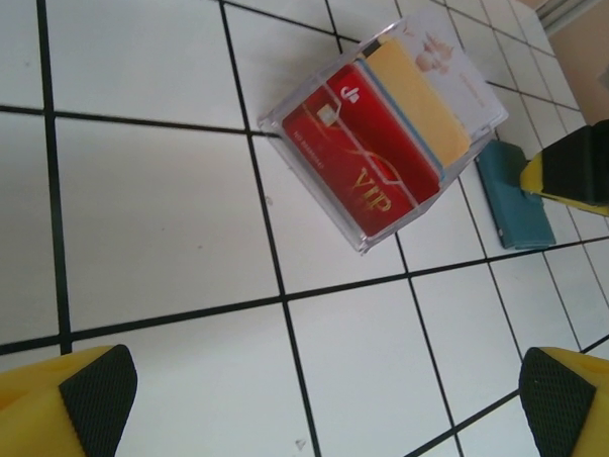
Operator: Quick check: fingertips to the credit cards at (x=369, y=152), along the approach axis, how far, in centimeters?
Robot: Approx. 15.8 centimeters.
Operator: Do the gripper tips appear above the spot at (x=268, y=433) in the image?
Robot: Yes.
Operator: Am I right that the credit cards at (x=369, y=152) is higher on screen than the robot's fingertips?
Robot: Yes.
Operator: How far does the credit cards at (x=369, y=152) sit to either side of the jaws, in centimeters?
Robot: Right 2.6 centimeters.
